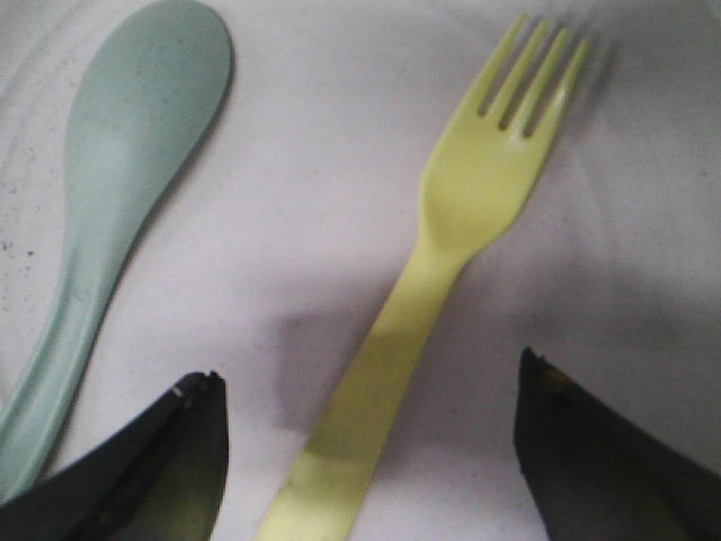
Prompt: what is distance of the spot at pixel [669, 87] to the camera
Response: Roughly 13.3 cm

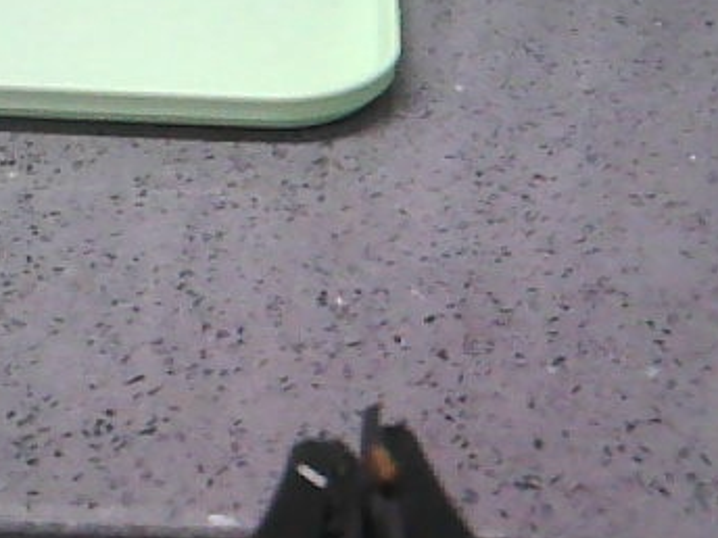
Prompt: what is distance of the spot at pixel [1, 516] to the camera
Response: Roughly 17.2 cm

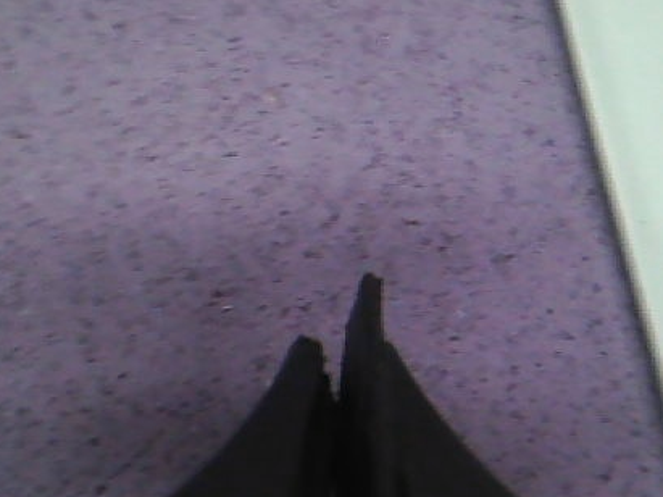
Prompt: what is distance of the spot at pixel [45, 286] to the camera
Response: Roughly 24.5 cm

